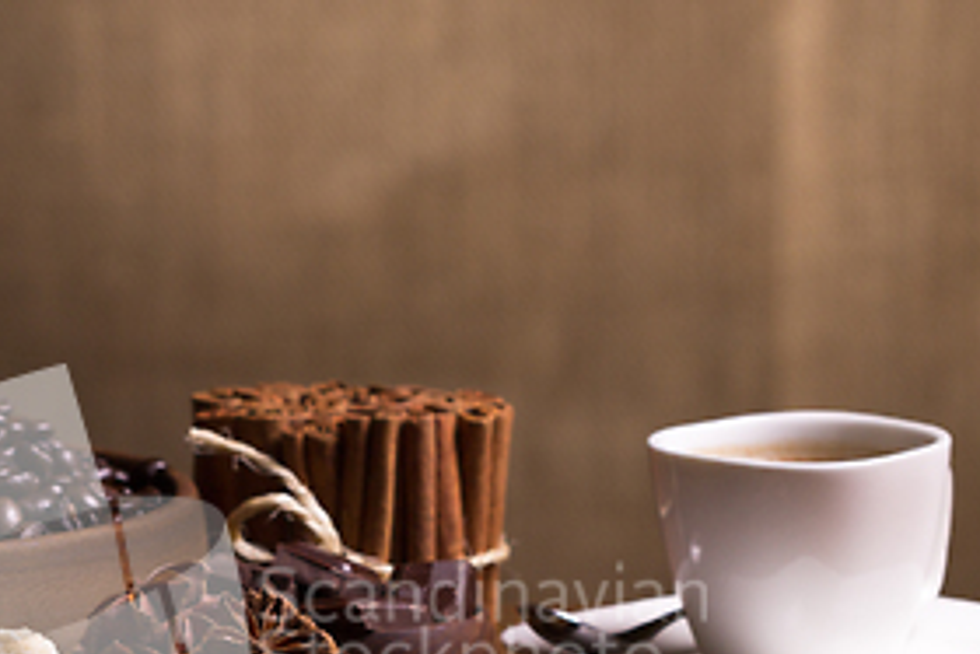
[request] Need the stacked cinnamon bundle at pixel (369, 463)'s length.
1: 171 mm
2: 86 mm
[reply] 2
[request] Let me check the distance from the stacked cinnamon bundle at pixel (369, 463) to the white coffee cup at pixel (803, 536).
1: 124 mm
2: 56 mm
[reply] 1
